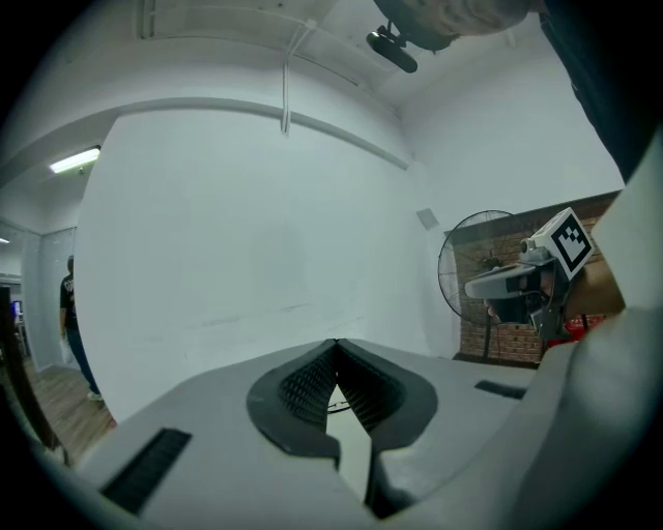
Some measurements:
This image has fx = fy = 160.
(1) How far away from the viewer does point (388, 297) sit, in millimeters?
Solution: 1006
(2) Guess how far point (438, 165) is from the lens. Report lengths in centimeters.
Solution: 124
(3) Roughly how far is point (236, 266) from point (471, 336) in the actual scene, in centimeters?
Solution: 205
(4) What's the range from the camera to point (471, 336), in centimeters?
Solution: 120
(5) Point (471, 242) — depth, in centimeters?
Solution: 120
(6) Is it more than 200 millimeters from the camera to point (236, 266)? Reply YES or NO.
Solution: YES
